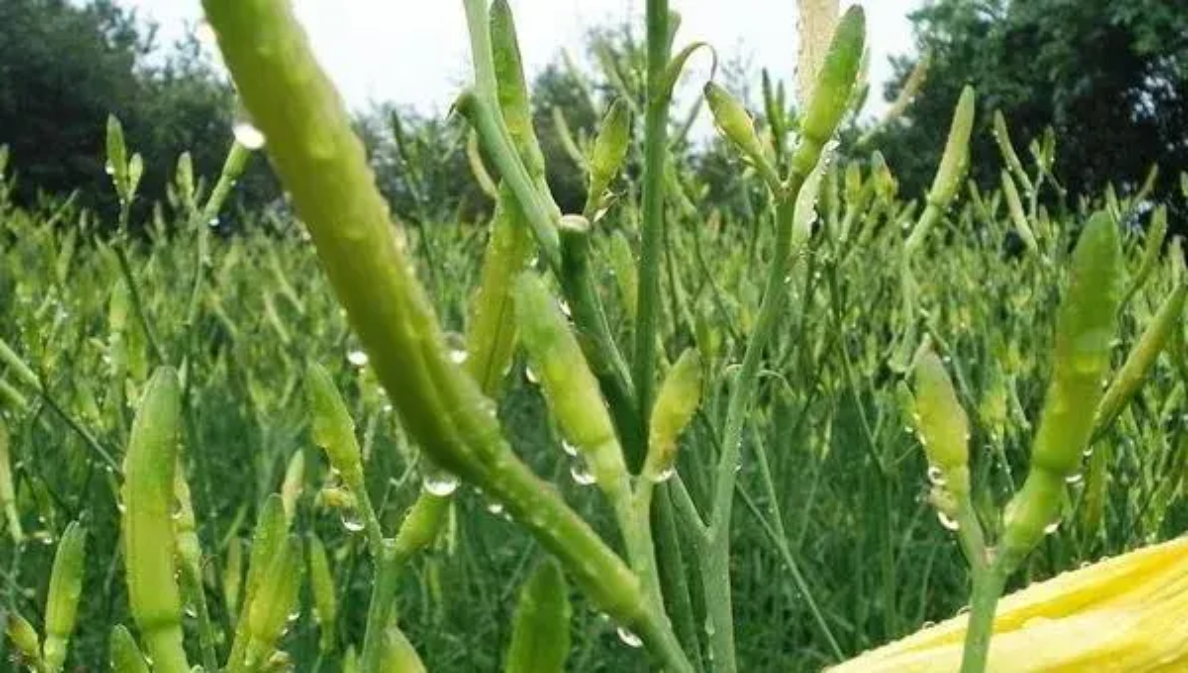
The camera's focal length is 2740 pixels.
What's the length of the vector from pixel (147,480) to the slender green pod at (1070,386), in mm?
220 millimetres
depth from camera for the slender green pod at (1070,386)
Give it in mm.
638 millimetres
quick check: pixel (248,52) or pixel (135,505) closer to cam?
pixel (248,52)
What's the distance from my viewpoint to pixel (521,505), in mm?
570 millimetres
